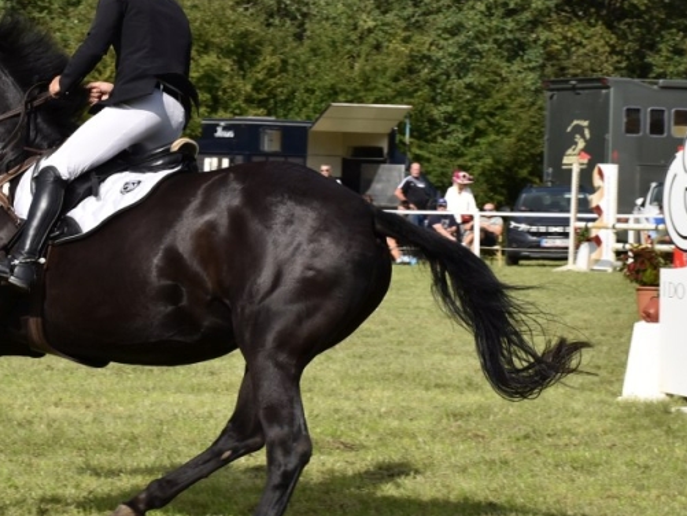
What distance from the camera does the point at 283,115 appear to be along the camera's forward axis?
45584 millimetres

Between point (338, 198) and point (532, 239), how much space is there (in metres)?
26.9

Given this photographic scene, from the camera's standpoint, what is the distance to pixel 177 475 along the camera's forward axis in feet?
24.3

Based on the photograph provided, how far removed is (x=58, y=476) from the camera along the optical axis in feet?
28.7

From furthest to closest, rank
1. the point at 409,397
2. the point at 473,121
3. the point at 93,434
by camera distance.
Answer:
1. the point at 473,121
2. the point at 409,397
3. the point at 93,434

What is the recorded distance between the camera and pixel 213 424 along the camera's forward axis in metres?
10.7

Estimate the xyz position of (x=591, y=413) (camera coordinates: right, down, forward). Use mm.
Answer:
(1581, 992, 11633)

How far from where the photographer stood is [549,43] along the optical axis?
5656cm

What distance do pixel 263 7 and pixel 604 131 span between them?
15593mm

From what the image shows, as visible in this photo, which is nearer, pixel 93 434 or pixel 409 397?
pixel 93 434

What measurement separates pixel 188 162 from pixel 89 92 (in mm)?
684

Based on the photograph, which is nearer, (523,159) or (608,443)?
(608,443)

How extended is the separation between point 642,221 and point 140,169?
23382 millimetres

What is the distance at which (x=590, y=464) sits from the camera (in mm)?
9562

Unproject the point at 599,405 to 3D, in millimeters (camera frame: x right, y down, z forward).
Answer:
(1695, 975, 12076)

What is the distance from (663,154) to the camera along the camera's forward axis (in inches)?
1531

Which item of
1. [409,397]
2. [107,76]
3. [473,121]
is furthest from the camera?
[473,121]

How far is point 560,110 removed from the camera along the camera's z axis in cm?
4030

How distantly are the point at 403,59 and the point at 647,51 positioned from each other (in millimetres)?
15367

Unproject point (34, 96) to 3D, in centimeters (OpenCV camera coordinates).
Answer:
(-140, -73, 815)

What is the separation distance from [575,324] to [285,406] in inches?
490

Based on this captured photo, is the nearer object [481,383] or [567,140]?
[481,383]

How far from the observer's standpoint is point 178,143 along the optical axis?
7.64m
